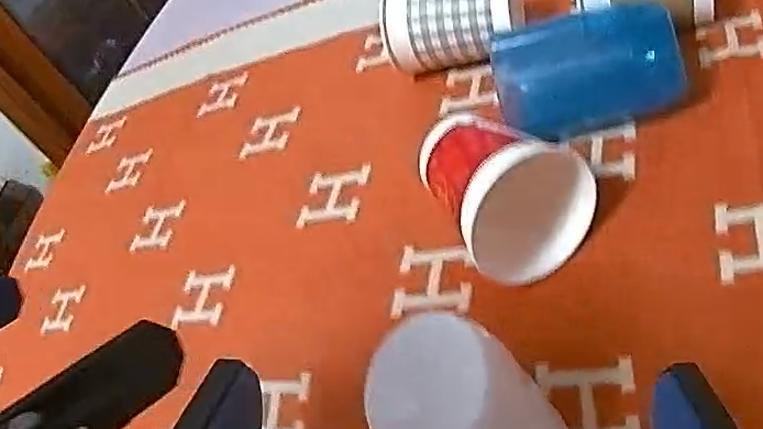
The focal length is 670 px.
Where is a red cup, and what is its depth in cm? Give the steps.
Location: (520, 198)
Edges: (476, 266), (525, 134)
Apparent size = sqrt((525 - 476)^2 + (266 - 134)^2) = 141 px
True size: about 6.7 cm
Distance = focal length * true size / apparent size = 670 * 6.7 / 141 = 31.8 cm
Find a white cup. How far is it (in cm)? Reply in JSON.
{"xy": [459, 421], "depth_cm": 21.6}
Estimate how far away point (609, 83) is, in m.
0.361
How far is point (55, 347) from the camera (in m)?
0.486
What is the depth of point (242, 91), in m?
0.597
